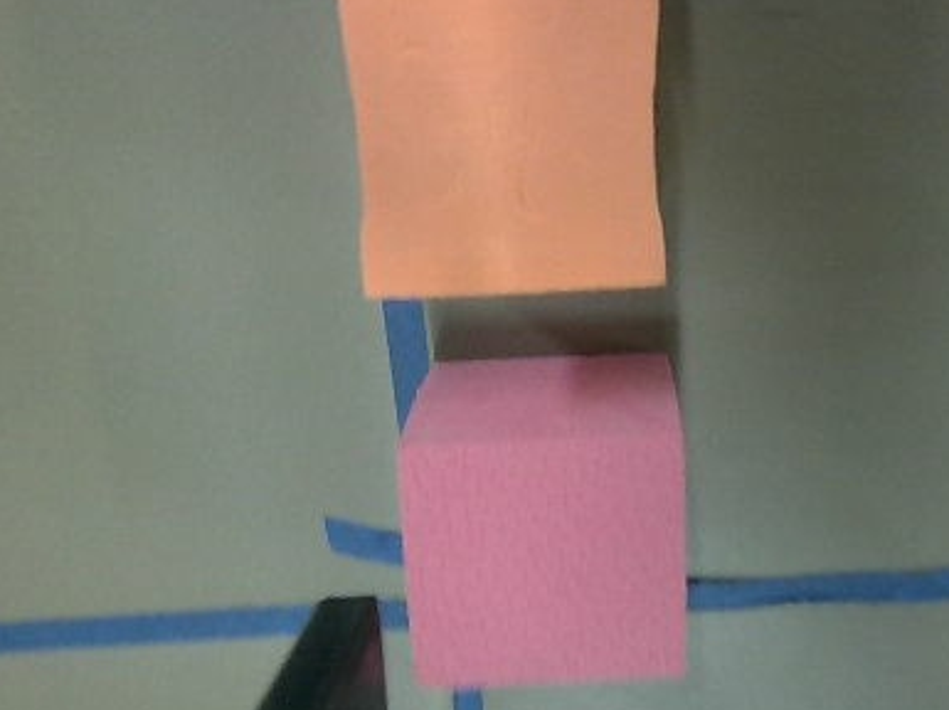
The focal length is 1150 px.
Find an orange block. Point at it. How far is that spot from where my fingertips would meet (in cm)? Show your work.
Where the fingertips would meet: pixel (729, 606), depth ≈ 15.9 cm
Orange block: pixel (504, 72), depth ≈ 21.0 cm
Forward = object depth - fingertip depth = 21.0 - 15.9 = 5.1 cm
Right of the fingertips ≈ -3.7 cm
Down from the fingertips ≈ -8.5 cm
Total distance = √(forward² + right² + down²) = √(5.1² + (-3.7)² + (-8.5)²) = 10.6 cm
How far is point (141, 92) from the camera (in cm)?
26.8
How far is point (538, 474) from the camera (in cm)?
23.9
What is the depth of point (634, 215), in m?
0.218
